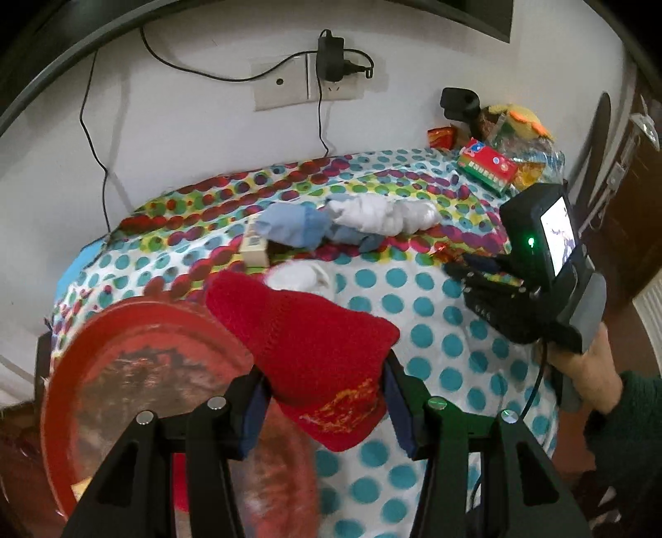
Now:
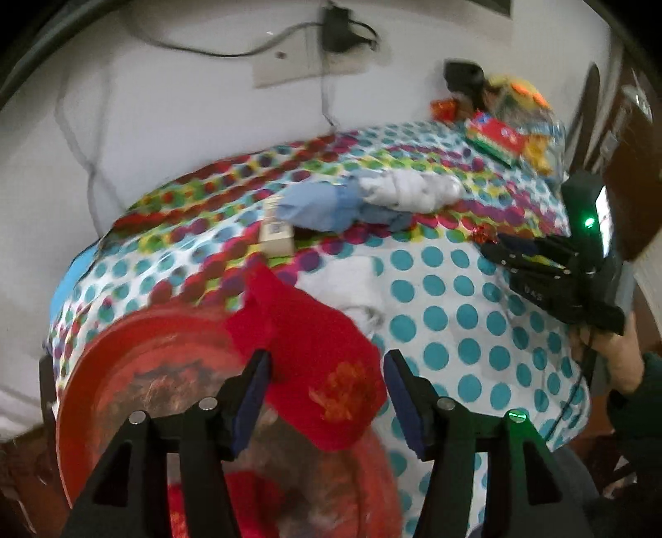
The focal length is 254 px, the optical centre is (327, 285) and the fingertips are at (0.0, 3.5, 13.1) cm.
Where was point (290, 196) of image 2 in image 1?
[266, 214]
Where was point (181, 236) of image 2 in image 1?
[178, 240]
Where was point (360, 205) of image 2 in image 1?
[330, 226]
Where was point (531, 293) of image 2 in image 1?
[481, 312]
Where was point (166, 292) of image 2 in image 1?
[158, 287]
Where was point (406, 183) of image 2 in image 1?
[370, 207]
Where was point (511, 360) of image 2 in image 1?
[463, 383]
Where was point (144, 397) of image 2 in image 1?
[126, 373]
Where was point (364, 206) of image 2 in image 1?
[334, 226]
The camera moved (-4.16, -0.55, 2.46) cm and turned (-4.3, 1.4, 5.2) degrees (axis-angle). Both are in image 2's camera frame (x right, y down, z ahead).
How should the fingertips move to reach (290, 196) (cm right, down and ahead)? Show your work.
In image 1: (266, 214)
Lens distortion: small
Corrected for the turn = (266, 214) rotated by (4.3, -1.4, -5.2) degrees = (251, 199)
Parallax in x = 251 - 290 = -39 px
Pixels from centre = 251 - 327 = -76 px
Depth = (focal length * move right - pixels from centre * move ahead) / parallax = (254 * (-4.16) - (-76) * 2.46) / (-39) = (-1056.64 - (-186.96)) / (-39) = -869.68 / (-39) = 22.3 cm
Right of the camera: about -3.4 cm
Down from the camera: about -8.2 cm
From the fingertips = (right, down, depth) - fingertips = (-3.4, -8.2, 22.3) - (0.0, 3.5, 13.1) = (-3.4, -11.7, 9.2) cm
Is that point where the fingertips would close? no
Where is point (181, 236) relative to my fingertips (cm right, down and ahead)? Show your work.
In image 1: (178, 240)
Lens distortion: too large to triangulate
Estimated depth: about 27.1 cm
Right of the camera: about -17.9 cm
Down from the camera: about -6.0 cm
From the fingertips = (right, down, depth) - fingertips = (-17.9, -6.0, 27.1) - (0.0, 3.5, 13.1) = (-17.9, -9.5, 14.0) cm
Is that point where the fingertips would close? no
